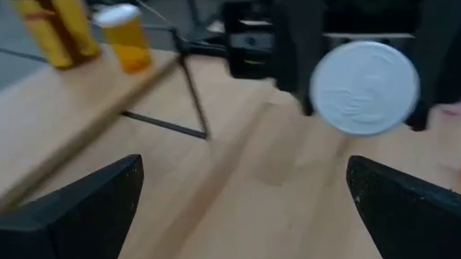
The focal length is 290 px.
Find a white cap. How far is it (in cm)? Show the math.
Pixel: (364, 81)
Opposite edges: (310, 88), (418, 88)
Apparent span = 418 - 310 = 108 px
Actual span ≈ 4.3 cm
Distance = focal length * actual span / apparent span = 290 * 4.3 / 108 = 11.5 cm
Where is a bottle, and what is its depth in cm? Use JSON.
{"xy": [48, 6], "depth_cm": 34.5}
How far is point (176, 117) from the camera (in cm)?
52.1
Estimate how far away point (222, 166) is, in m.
0.41
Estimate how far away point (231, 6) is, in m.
0.20
